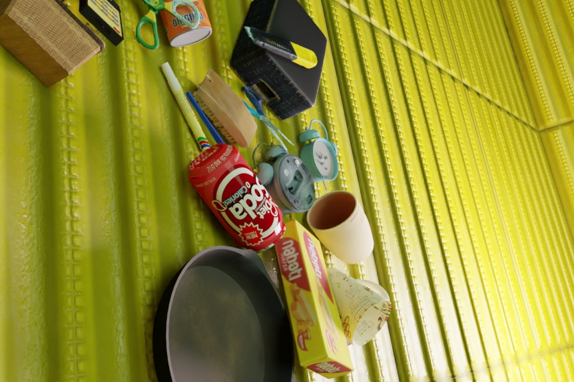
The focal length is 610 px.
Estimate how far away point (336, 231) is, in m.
0.95
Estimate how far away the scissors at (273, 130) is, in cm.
94.3
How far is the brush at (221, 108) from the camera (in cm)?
87.5
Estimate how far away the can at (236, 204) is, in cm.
80.5
